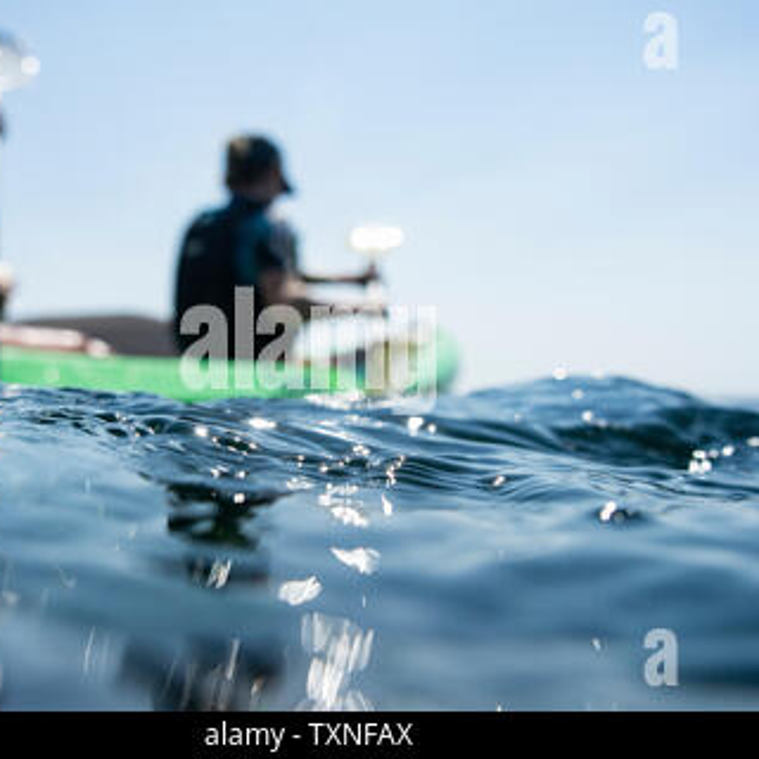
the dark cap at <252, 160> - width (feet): 0.6
